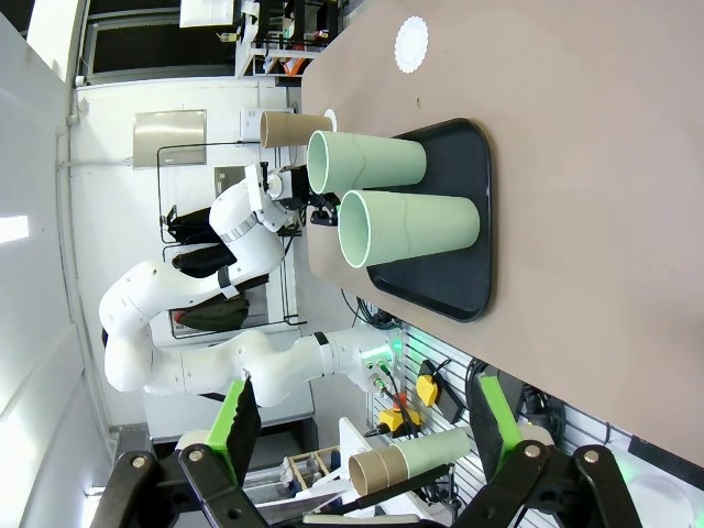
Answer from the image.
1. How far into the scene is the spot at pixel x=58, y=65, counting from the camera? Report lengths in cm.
~289.5 centimetres
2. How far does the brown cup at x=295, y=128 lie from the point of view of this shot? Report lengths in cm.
~83.3 centimetres
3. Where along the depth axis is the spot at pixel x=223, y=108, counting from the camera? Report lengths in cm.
~380.0 centimetres
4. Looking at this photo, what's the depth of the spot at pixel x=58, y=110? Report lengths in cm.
~302.8 centimetres
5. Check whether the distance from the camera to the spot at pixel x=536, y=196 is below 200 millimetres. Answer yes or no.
no
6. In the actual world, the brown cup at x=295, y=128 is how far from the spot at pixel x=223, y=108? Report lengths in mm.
~3517 millimetres
